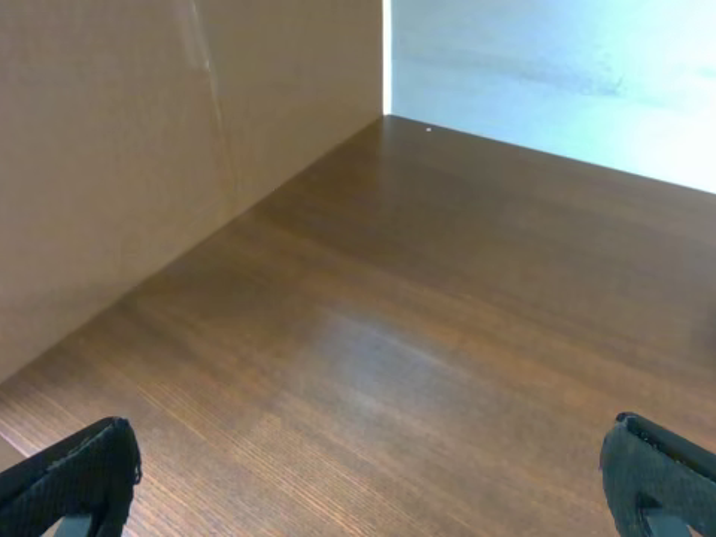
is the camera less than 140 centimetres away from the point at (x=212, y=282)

yes

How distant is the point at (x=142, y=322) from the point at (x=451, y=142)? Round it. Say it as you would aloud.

sixty centimetres

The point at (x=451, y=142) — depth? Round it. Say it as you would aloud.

eighty-seven centimetres

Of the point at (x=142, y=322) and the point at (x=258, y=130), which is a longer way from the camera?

the point at (x=258, y=130)

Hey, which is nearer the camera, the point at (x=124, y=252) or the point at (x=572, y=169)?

the point at (x=124, y=252)

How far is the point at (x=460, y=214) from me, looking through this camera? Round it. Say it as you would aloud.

seventy centimetres

